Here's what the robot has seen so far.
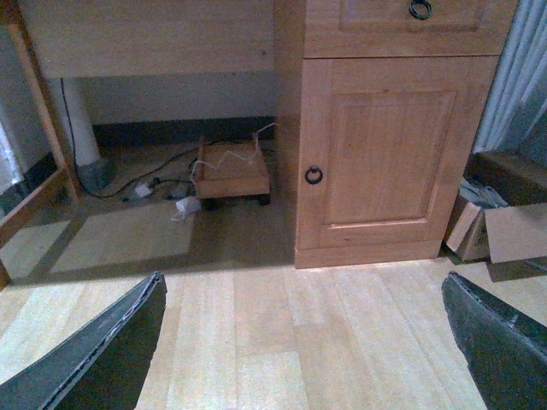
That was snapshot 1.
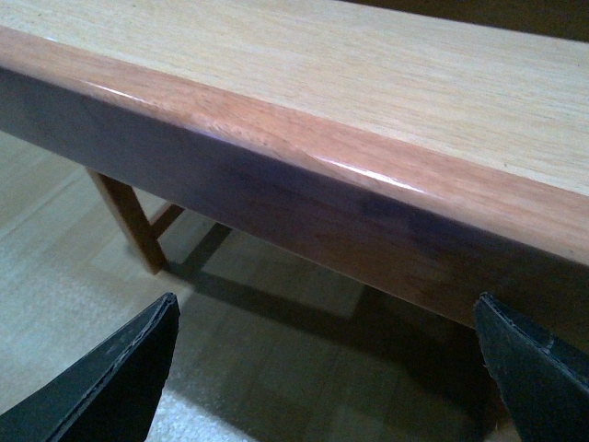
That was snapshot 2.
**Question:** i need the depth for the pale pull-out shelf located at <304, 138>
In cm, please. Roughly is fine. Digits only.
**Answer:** 10

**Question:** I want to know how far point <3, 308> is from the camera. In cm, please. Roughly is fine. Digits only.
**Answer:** 82

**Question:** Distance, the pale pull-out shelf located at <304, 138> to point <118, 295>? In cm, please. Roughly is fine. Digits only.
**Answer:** 86

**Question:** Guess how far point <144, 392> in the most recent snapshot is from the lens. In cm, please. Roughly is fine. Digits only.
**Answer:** 8

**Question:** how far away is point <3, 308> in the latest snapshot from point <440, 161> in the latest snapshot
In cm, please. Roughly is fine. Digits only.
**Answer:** 102

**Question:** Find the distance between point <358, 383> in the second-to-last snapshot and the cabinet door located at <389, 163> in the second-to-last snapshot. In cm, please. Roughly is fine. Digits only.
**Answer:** 47

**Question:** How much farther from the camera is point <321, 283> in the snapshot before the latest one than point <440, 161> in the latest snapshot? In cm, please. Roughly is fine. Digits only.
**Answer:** 79

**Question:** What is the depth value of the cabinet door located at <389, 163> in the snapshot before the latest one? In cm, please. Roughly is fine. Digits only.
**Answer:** 78

